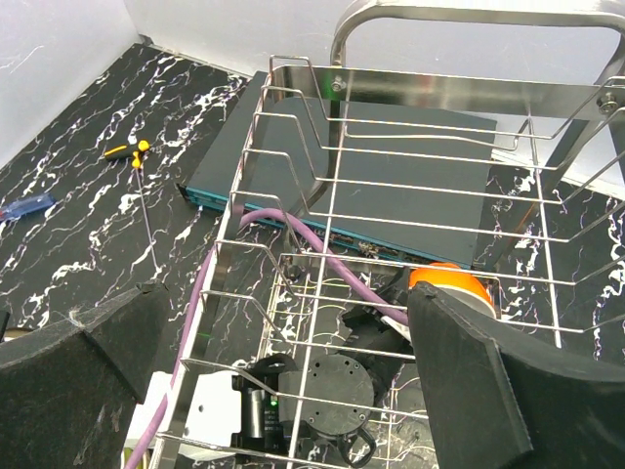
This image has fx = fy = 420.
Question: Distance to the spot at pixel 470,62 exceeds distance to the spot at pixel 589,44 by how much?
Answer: 9.2 cm

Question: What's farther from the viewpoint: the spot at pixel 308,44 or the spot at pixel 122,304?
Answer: the spot at pixel 308,44

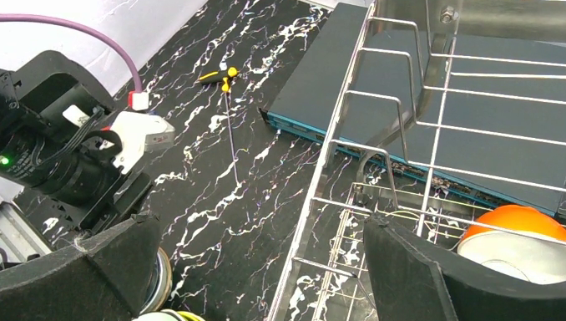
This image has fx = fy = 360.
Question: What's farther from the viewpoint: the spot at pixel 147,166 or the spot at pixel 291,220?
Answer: the spot at pixel 147,166

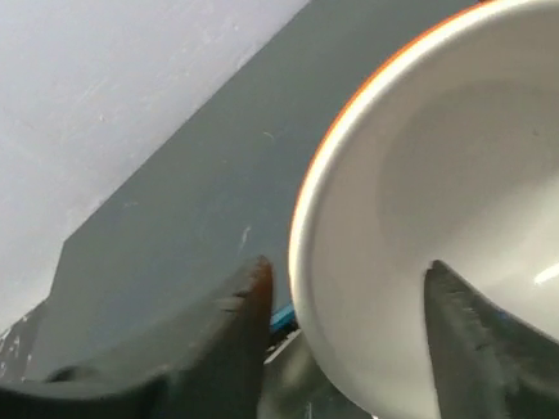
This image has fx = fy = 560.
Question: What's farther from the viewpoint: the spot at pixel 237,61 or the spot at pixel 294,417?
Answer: the spot at pixel 237,61

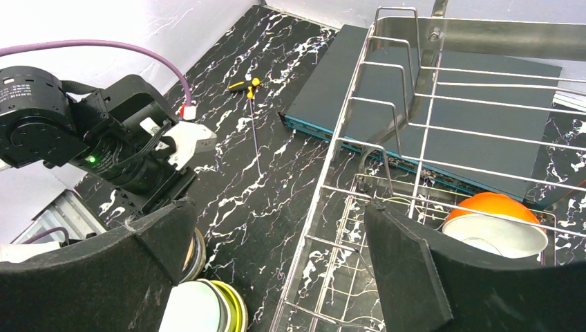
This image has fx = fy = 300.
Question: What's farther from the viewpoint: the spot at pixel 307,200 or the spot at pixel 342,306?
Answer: the spot at pixel 307,200

